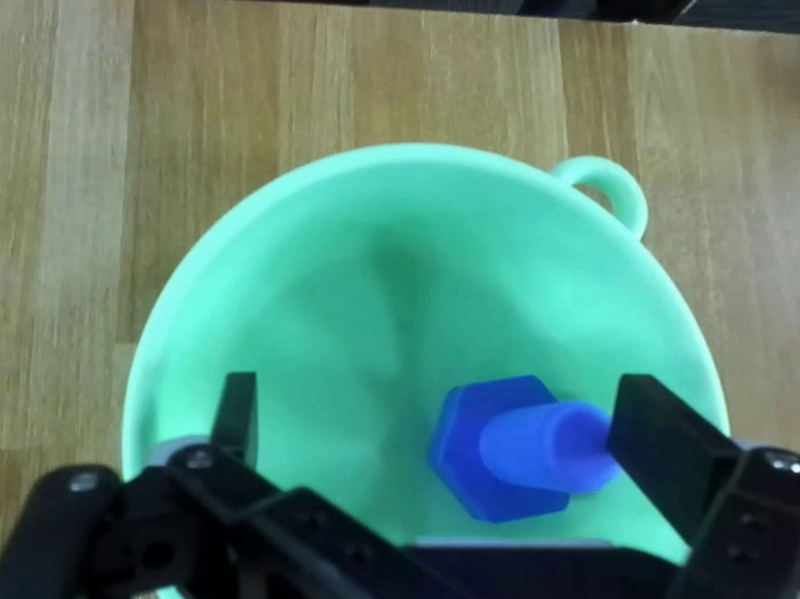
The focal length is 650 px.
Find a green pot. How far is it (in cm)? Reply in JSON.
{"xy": [417, 272], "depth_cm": 22.7}
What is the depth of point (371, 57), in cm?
24.5
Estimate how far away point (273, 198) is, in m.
0.171
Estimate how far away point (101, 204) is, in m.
0.225
